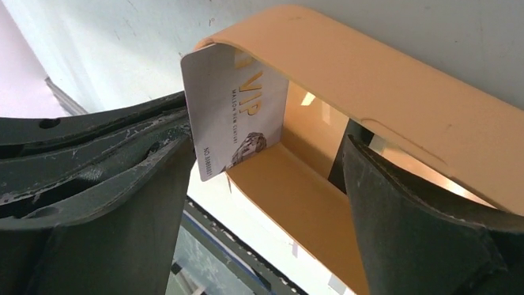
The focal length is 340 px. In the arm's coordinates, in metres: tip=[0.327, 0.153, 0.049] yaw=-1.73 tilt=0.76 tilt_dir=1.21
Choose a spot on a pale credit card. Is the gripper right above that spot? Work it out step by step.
Pale credit card: at (235, 88)
Going straight down, the gripper lands at: (314, 104)
Error right in the picture ≈ -0.024 m
Error up in the picture ≈ 0.014 m
Picture right, in the arm's axes = (cos(yaw), sin(yaw)) = (cos(-1.73), sin(-1.73)) = (-0.159, -0.987)
Picture up, in the arm's axes = (-sin(yaw), cos(yaw)) = (0.987, -0.159)
Move = error right × picture right + error up × picture up = -0.024 × (-0.159, -0.987) + 0.014 × (0.987, -0.159) = (0.018, 0.021) m
Target = tip + move = (0.327, 0.153) + (0.018, 0.021) = (0.345, 0.174) m
Length of the move = √(0.018² + 0.021²) = 0.028 m
Lined up (within 0.02 m)? 0.028 ≥ 0.02, so no
